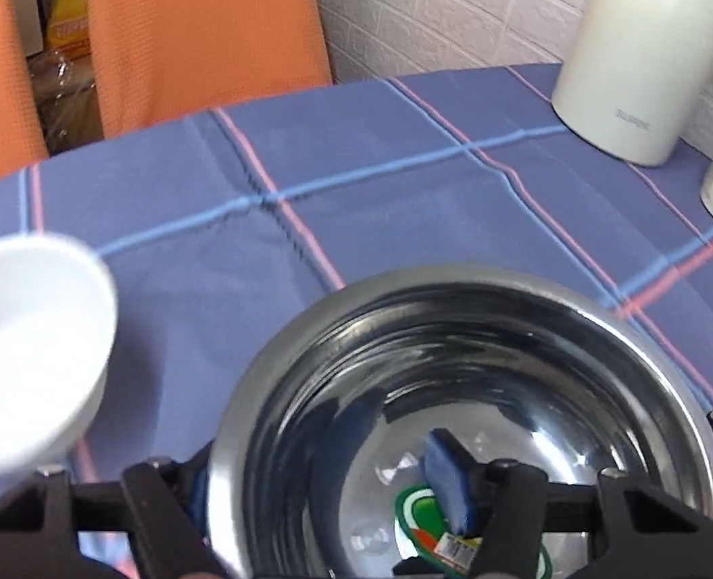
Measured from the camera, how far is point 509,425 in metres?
0.156

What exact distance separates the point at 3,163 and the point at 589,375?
73.7cm

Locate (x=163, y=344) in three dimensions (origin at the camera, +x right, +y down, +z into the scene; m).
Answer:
(-0.090, 0.025, 0.224)

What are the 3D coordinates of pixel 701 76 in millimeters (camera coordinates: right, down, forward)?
(300, -191, 334)

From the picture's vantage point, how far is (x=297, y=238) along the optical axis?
0.910 feet

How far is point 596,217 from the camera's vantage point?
329 mm

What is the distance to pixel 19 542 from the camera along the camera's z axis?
59mm

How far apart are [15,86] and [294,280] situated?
57.1cm

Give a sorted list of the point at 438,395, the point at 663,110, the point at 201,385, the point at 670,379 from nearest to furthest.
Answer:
1. the point at 670,379
2. the point at 438,395
3. the point at 201,385
4. the point at 663,110

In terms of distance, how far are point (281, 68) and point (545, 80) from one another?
454mm

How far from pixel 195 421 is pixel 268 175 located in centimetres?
17.0

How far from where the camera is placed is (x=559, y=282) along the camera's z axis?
0.282 m

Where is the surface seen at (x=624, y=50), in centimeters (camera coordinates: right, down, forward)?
(21.8, -19.9, 33.6)

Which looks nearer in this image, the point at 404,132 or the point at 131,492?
the point at 131,492

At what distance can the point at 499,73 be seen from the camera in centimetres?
46.8

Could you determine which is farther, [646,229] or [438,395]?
[646,229]

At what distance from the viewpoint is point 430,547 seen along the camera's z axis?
0.441ft

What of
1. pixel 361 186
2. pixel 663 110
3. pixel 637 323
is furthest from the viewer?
pixel 663 110

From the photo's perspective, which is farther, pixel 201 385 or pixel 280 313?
pixel 280 313

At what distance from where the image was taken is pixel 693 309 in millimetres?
280

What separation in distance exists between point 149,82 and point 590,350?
0.725 meters

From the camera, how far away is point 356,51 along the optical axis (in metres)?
0.927

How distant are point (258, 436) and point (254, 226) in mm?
185
